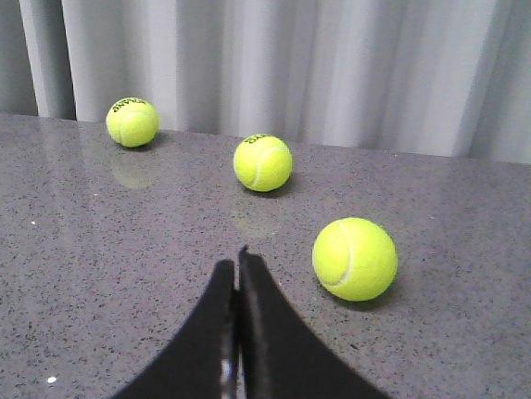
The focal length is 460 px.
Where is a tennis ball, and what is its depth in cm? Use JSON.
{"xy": [355, 256], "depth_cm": 35.0}
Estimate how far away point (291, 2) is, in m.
0.604
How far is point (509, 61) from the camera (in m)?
0.613
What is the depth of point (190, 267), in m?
0.411
